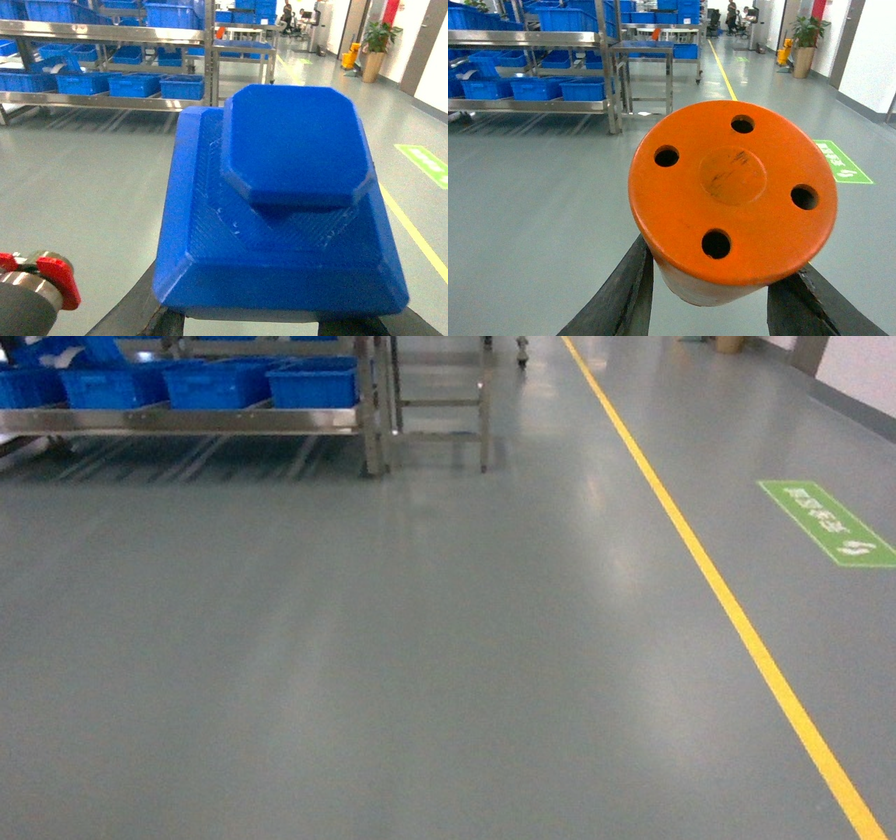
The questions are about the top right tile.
the orange cap at (731, 199), width
Reply in plain English. Answer: I'd say 47 mm.
